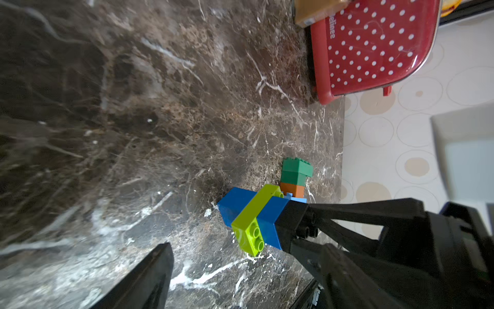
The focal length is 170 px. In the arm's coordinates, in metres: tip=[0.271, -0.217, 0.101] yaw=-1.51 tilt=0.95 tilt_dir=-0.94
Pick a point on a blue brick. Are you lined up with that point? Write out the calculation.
Blue brick: at (273, 208)
Going straight down, the gripper lands at: (165, 213)
Gap right in the image ≈ 0.070 m
Gap up in the image ≈ 0.002 m
Image right, in the arm's axes = (cos(yaw), sin(yaw)) = (cos(-1.51), sin(-1.51)) = (0.061, -0.998)
Image up, in the arm's axes = (-sin(yaw), cos(yaw)) = (0.998, 0.061)
Move = gap right × image right + gap up × image up = 0.070 × (0.061, -0.998) + 0.002 × (0.998, 0.061) = (0.006, -0.070) m
Target = tip + move = (0.271, -0.217) + (0.006, -0.070) = (0.277, -0.287) m
Distance to move = √(0.006² + (-0.070)²) = 0.070 m
Lined up (within 0.02 m)? 0.070 ≥ 0.02, so no
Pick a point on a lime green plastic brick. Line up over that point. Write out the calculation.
Lime green plastic brick: at (244, 224)
Going straight down, the gripper lands at: (165, 213)
Gap right in the image ≈ 0.047 m
Gap up in the image ≈ -0.011 m
Image right, in the arm's axes = (cos(yaw), sin(yaw)) = (cos(-1.51), sin(-1.51)) = (0.061, -0.998)
Image up, in the arm's axes = (-sin(yaw), cos(yaw)) = (0.998, 0.061)
Move = gap right × image right + gap up × image up = 0.047 × (0.061, -0.998) + (-0.011) × (0.998, 0.061) = (-0.008, -0.048) m
Target = tip + move = (0.271, -0.217) + (-0.008, -0.048) = (0.263, -0.265) m
Distance to move = √((-0.008)² + (-0.048)²) = 0.049 m
Lined up already (within 0.02 m)? 0.049 ≥ 0.02, so no
